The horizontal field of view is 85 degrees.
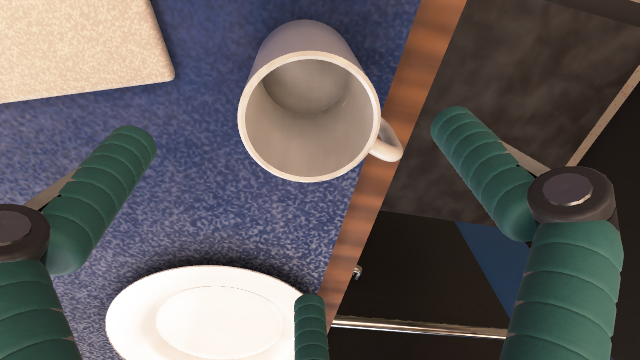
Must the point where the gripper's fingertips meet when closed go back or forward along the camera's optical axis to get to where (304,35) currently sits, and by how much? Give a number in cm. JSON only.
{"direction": "forward", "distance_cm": 7.5}

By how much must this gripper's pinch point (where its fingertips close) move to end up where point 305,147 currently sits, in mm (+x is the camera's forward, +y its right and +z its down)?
(117, -3, -31)

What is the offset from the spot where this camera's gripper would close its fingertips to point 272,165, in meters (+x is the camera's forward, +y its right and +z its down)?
(0.084, -0.022, -0.017)

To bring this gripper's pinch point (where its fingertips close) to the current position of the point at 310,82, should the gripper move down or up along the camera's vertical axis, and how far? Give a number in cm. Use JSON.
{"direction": "up", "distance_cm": 8.5}

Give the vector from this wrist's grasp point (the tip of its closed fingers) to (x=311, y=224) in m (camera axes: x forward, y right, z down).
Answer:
(0.238, -0.002, 0.038)

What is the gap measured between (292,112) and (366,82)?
0.373 ft

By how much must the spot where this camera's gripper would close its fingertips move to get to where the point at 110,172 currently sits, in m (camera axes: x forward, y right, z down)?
(-0.041, -0.045, -0.010)

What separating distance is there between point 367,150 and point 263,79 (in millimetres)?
113

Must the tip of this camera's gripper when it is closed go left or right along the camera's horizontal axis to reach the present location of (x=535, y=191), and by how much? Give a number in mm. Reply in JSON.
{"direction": "right", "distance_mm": 50}

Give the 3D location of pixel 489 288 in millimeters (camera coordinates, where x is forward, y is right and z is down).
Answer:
(1015, 489, 313)

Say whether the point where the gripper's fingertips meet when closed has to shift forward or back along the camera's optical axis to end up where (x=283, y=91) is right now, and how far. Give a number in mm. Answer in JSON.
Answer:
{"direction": "forward", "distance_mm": 148}

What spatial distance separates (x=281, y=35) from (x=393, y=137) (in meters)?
0.10

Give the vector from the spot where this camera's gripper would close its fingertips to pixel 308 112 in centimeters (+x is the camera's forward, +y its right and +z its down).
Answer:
(16.0, -0.2, -6.4)

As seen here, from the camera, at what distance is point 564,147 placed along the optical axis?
629 mm

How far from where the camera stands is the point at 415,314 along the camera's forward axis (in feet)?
2.88

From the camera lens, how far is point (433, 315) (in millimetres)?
887

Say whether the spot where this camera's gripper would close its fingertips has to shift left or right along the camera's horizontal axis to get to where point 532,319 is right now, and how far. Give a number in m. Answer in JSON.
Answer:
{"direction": "right", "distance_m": 0.041}

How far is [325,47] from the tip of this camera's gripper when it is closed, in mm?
96

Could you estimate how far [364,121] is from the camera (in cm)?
21.9

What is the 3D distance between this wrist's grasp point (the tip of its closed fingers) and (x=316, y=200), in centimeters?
22.1
